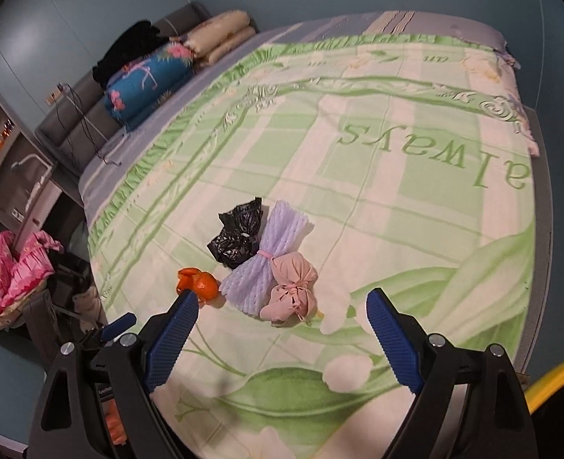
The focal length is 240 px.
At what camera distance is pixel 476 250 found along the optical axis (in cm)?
20.7

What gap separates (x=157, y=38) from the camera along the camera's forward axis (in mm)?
1042

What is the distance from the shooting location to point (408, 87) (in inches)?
14.95

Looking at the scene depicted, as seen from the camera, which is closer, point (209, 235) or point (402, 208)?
point (402, 208)

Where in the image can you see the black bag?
(237, 235)

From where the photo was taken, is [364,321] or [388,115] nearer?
[364,321]

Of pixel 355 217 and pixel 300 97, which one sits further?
pixel 300 97

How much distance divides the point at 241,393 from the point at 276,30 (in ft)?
6.452

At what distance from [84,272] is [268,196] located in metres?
1.885

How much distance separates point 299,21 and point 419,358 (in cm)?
195.1

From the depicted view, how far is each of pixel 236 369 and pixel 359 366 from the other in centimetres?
14.4

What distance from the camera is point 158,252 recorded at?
43.7 centimetres

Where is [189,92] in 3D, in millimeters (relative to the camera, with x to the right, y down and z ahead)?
(-508, -747, 1082)

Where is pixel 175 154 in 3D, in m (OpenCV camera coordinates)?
(-0.332, -0.231, 0.664)

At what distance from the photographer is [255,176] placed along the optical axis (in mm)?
433

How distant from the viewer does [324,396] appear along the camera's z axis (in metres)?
0.201

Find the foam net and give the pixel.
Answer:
[262,262]

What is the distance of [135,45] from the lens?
95.8 centimetres

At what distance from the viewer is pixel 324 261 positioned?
28.9 cm
